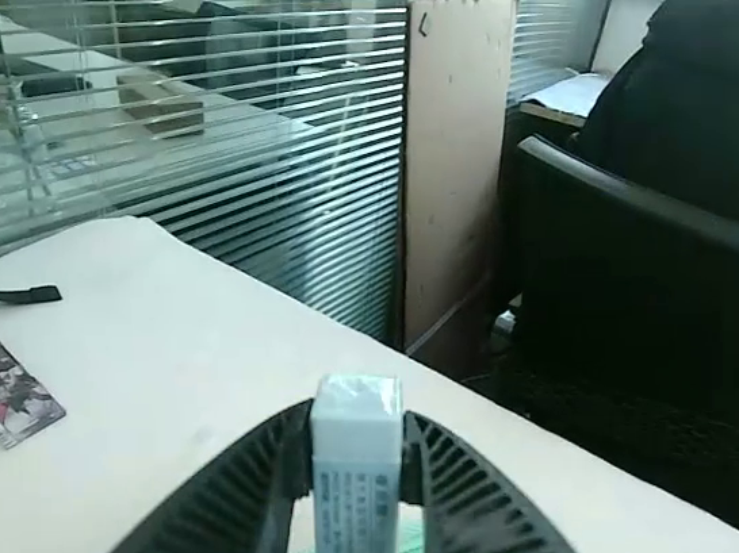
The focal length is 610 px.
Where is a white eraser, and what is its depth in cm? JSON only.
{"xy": [356, 521], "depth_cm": 12.3}
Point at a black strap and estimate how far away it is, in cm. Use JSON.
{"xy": [38, 295], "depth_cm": 59.3}
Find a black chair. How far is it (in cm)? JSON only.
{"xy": [636, 271], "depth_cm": 61.0}
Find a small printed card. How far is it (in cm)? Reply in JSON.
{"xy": [0, 384], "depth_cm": 47.0}
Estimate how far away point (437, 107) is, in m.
1.11
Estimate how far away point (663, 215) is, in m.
0.53
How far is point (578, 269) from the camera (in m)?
0.67
